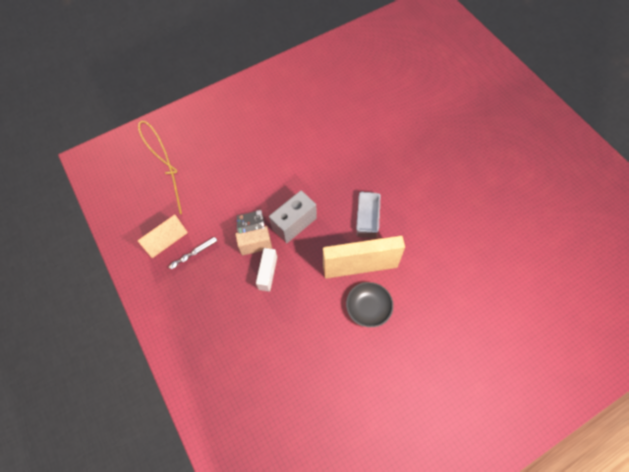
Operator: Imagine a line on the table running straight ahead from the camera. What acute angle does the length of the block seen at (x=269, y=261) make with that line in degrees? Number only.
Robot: 12
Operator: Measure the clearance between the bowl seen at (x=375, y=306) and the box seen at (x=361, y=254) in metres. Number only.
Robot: 0.030
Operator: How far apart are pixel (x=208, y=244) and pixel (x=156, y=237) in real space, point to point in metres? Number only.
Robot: 0.113
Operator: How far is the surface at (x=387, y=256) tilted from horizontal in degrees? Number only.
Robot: 90
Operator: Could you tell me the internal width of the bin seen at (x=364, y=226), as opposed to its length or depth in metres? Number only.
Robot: 0.042
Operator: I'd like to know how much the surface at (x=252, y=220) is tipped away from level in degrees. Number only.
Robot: 41
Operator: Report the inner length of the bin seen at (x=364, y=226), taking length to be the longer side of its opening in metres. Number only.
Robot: 0.092
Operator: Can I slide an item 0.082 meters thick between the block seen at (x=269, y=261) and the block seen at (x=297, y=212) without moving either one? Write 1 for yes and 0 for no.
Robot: 0
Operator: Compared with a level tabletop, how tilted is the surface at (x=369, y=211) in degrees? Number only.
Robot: 0
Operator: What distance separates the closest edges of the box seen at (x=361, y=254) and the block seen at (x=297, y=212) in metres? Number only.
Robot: 0.100
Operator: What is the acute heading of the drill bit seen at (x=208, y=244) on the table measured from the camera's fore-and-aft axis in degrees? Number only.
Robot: 58
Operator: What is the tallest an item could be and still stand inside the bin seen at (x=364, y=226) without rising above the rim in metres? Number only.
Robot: 0.030
